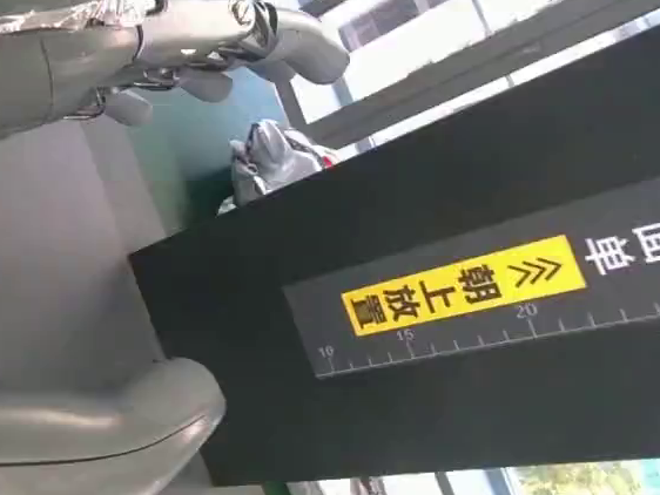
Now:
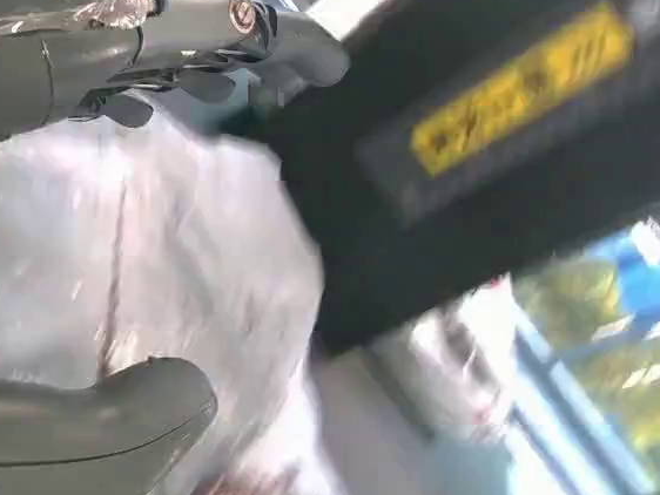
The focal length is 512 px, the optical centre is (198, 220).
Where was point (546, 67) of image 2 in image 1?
[489, 271]
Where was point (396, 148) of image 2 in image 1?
[322, 297]
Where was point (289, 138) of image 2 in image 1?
[224, 251]
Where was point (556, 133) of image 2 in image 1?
[485, 340]
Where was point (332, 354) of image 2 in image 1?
[222, 477]
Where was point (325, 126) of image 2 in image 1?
[262, 251]
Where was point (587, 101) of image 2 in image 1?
[523, 320]
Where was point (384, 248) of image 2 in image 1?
[292, 392]
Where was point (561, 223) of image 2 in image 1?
[470, 433]
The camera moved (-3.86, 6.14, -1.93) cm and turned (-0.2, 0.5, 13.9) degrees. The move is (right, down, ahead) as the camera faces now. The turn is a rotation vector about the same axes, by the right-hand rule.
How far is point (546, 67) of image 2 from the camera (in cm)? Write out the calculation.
Match in image 1: (489, 271)
Lens distortion: small
Corrected for the turn = (489, 271) rotated by (0.2, -0.5, -13.9) degrees = (487, 198)
Parallax in y = 198 − 67 = 131 px
Pixels from centre = 198 − 220 = -22 px
Depth = (focal length × move down − pixels from centre × move ahead) ÷ parallax = (512 × 6.14 − (-22) × (-1.93)) ÷ 131 = (3143.68 − 42.46) ÷ 131 = 3101.22 ÷ 131 = 23.7 cm
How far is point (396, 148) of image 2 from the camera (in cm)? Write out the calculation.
Match in image 1: (322, 297)
Lens distortion: small
Corrected for the turn = (322, 297) rotated by (0.2, -0.5, -13.9) degrees = (332, 264)
Parallax in y = 264 − 148 = 116 px
Pixels from centre = 264 − 220 = 44 px
Depth = (focal length × move down − pixels from centre × move ahead) ÷ parallax = (512 × 6.14 − 44 × (-1.93)) ÷ 116 = (3143.68 − (-84.92)) ÷ 116 = 3228.6 ÷ 116 = 27.8 cm
